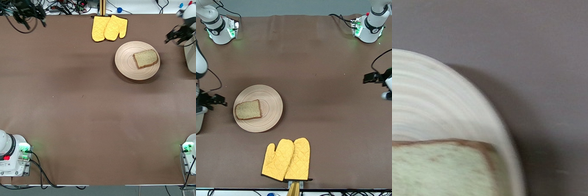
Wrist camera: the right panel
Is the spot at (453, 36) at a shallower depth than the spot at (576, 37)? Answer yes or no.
no
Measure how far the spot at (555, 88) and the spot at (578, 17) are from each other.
6.7 cm
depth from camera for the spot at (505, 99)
33.3 cm
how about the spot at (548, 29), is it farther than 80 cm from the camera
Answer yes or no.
no
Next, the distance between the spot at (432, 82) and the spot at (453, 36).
6.1 cm
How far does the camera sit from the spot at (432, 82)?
33.2 cm
